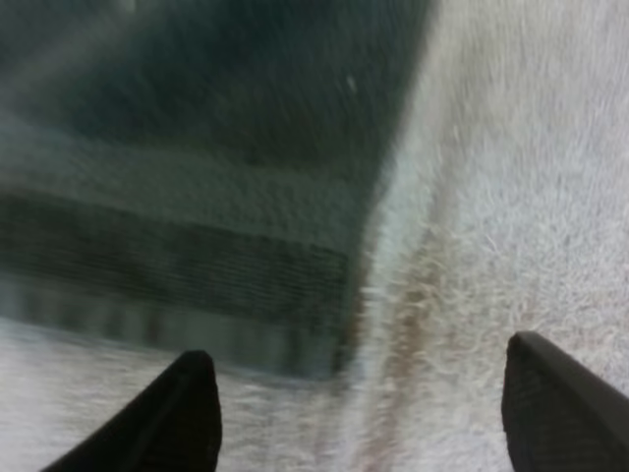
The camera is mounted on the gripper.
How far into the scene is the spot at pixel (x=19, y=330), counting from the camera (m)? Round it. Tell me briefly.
The depth is 0.17 m.

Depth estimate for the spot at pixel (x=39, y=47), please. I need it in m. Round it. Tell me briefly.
Roughly 0.17 m.

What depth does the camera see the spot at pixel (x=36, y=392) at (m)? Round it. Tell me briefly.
It's about 0.17 m away.

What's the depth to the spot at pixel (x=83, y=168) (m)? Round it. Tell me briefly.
Somewhere near 0.16 m.

